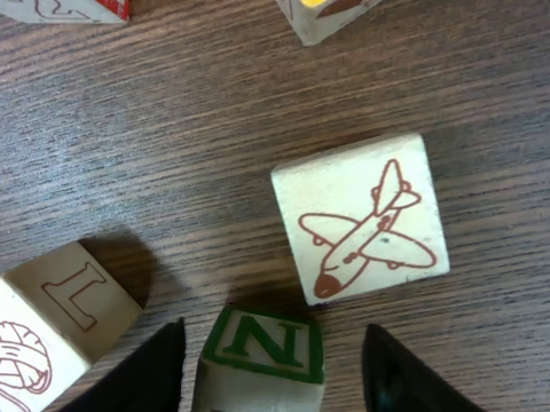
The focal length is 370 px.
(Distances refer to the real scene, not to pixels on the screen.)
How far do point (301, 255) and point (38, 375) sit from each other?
7.1 centimetres

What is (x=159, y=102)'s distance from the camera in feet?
0.34

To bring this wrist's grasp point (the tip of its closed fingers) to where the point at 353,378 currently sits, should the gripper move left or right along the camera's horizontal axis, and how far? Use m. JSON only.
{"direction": "right", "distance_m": 0.025}

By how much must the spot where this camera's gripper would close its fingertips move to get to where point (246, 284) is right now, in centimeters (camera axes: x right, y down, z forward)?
(-0.8, -1.1, 1.6)

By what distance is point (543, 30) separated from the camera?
0.306 ft

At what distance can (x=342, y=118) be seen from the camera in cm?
10.1

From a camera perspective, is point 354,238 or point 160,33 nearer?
point 354,238

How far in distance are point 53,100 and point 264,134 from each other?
0.203ft

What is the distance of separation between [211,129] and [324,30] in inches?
1.55

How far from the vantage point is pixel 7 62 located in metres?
0.10

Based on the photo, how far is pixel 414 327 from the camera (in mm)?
110

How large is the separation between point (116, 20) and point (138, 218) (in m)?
0.05

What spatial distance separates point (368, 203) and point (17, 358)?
90mm

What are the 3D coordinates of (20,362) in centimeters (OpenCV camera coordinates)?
(-6.2, 3.8, 8.9)

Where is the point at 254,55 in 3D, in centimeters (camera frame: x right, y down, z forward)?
(-0.5, -4.0, 9.9)

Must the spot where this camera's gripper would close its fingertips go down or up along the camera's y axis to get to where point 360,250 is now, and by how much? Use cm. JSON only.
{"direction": "up", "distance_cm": 2.6}

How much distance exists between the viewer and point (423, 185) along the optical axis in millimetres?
73

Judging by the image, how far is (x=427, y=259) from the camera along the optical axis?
75 mm

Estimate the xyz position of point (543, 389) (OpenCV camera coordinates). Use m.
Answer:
(0.080, 0.055, 0.111)

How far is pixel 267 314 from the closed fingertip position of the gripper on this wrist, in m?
0.01

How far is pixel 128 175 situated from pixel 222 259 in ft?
0.12

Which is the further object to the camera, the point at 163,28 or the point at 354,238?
the point at 163,28

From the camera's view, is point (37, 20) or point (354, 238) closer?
point (354, 238)

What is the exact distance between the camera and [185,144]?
4.14 inches

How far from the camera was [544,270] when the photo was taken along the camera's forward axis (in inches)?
4.10
